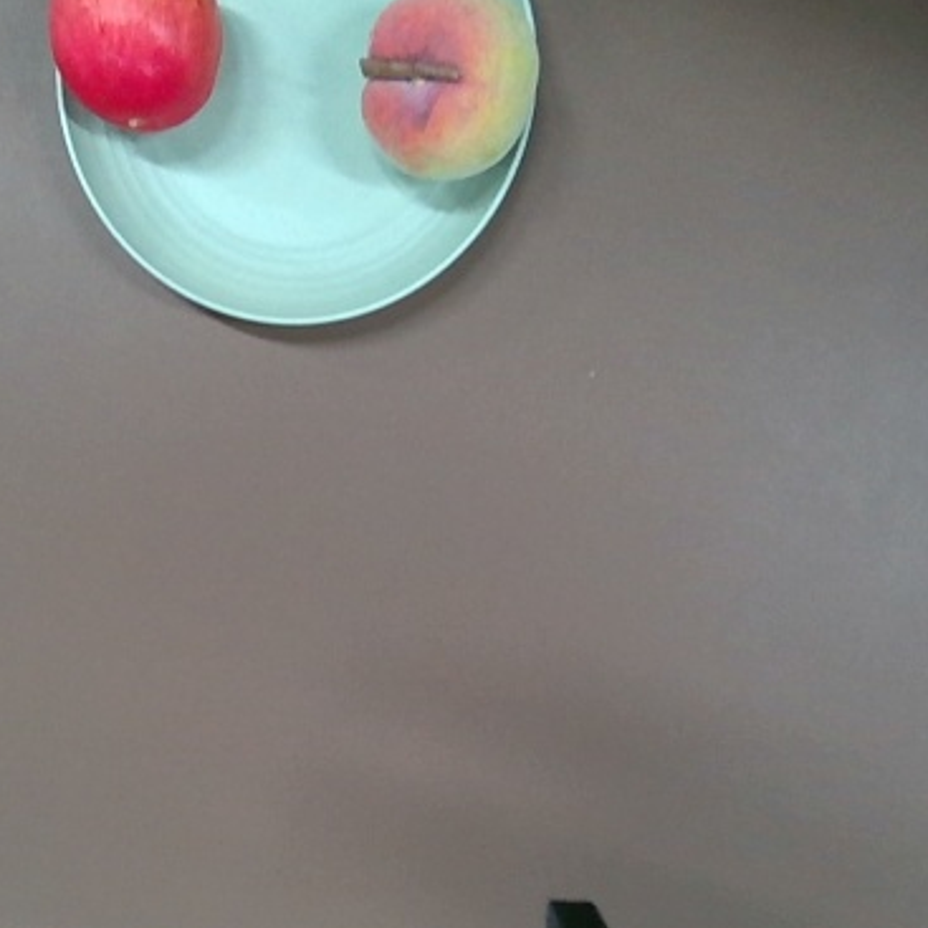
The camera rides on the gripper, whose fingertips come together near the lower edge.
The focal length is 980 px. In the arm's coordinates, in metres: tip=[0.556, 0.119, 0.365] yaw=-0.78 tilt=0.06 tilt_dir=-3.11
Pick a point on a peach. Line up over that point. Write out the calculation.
Peach: at (451, 67)
Where the gripper would land: (332, 567)
Gap right in the image: about 0.056 m
Gap up in the image: about 0.230 m
Image right, in the arm's axes = (cos(yaw), sin(yaw)) = (cos(-0.78), sin(-0.78)) = (0.711, -0.703)
Image up, in the arm's axes = (-sin(yaw), cos(yaw)) = (0.703, 0.711)
Move = gap right * image right + gap up * image up = 0.056 * (0.711, -0.703) + 0.230 * (0.703, 0.711) = (0.202, 0.124) m
New position = tip + move = (0.556, 0.119) + (0.202, 0.124) = (0.758, 0.243) m
Length of the move = sqrt(0.202^2 + 0.124^2) = 0.237 m
Lined up before moving (within 0.02 m)? 0.237 >= 0.02, so no
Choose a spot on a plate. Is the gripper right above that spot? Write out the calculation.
Plate: at (264, 208)
Where the gripper would land: (332, 567)
Gap right in the image: about -0.032 m
Gap up in the image: about 0.184 m
Image right, in the arm's axes = (cos(yaw), sin(yaw)) = (cos(-0.78), sin(-0.78)) = (0.711, -0.703)
Image up, in the arm's axes = (-sin(yaw), cos(yaw)) = (0.703, 0.711)
Move = gap right * image right + gap up * image up = -0.032 * (0.711, -0.703) + 0.184 * (0.703, 0.711) = (0.107, 0.153) m
New position = tip + move = (0.556, 0.119) + (0.107, 0.153) = (0.663, 0.272) m
Length of the move = sqrt(0.107^2 + 0.153^2) = 0.187 m
Lined up (within 0.02 m)? 0.187 >= 0.02, so no
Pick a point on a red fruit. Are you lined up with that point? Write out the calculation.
Red fruit: at (135, 24)
Where the gripper would land: (332, 567)
Gap right in the image: about -0.077 m
Gap up in the image: about 0.244 m
Image right, in the arm's axes = (cos(yaw), sin(yaw)) = (cos(-0.78), sin(-0.78)) = (0.711, -0.703)
Image up, in the arm's axes = (-sin(yaw), cos(yaw)) = (0.703, 0.711)
Move = gap right * image right + gap up * image up = -0.077 * (0.711, -0.703) + 0.244 * (0.703, 0.711) = (0.117, 0.228) m
New position = tip + move = (0.556, 0.119) + (0.117, 0.228) = (0.673, 0.347) m
Length of the move = sqrt(0.117^2 + 0.228^2) = 0.256 m
Lined up (within 0.02 m)? 0.256 >= 0.02, so no
